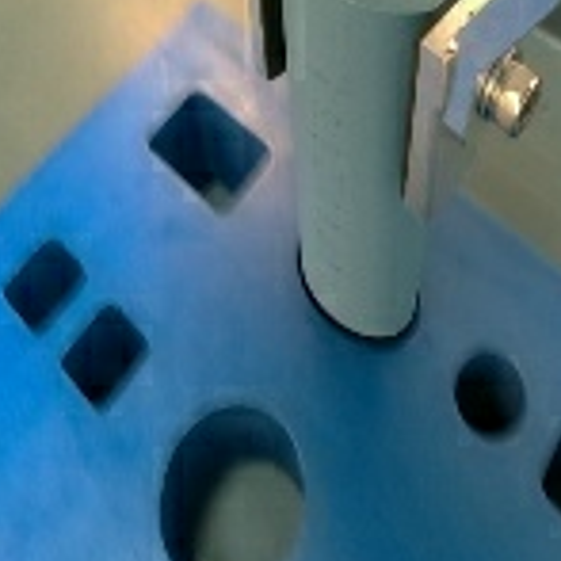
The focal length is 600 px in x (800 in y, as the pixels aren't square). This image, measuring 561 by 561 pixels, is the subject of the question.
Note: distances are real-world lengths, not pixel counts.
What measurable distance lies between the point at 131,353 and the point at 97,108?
75mm

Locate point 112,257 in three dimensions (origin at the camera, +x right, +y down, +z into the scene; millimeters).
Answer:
(-59, -6, 214)

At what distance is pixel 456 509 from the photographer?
17.2 centimetres

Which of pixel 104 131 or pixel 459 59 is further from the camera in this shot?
pixel 104 131

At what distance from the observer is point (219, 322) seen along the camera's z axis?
0.201 m

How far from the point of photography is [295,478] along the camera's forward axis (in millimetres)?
211

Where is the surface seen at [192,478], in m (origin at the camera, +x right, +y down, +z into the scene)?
(-0.029, 0.050, 0.207)

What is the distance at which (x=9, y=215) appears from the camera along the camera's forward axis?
0.225m

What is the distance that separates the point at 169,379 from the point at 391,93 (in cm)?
10.8

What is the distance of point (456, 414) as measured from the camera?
0.598ft

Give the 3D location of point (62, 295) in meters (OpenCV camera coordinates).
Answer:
(-0.083, 0.004, 0.235)

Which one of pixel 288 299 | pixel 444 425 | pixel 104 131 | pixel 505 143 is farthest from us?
pixel 505 143

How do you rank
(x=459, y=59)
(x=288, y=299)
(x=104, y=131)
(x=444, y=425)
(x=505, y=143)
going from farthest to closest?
(x=505, y=143)
(x=104, y=131)
(x=288, y=299)
(x=444, y=425)
(x=459, y=59)

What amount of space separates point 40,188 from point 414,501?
158 millimetres

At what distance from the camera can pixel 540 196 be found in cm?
26.6

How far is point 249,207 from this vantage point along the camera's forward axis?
21.7cm

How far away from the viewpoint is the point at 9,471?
0.189 m

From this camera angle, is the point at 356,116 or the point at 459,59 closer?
the point at 459,59

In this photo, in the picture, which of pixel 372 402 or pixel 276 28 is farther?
pixel 372 402

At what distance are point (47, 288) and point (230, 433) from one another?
0.269ft

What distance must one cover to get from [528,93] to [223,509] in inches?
6.34

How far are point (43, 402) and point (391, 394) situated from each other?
0.360 ft

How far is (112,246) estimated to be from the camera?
21.6 cm
